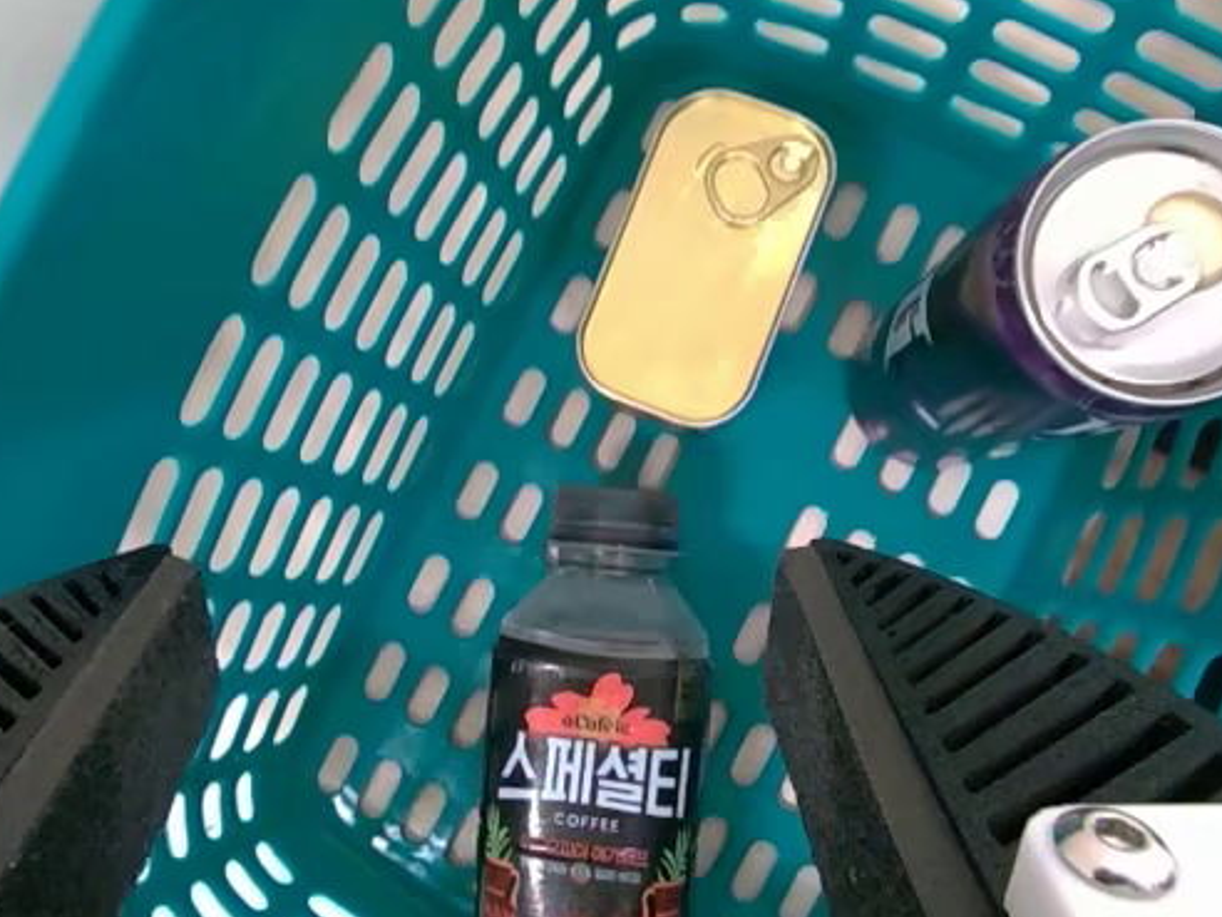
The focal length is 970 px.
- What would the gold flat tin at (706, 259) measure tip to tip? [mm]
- 102 millimetres
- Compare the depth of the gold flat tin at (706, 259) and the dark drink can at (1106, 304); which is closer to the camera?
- the dark drink can
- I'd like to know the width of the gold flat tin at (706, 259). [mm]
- 56 millimetres
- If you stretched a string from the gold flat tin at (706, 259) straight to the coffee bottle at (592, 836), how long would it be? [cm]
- 17.1 centimetres
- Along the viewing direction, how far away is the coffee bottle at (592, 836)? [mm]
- 266 millimetres
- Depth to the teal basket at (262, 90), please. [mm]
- 179 millimetres
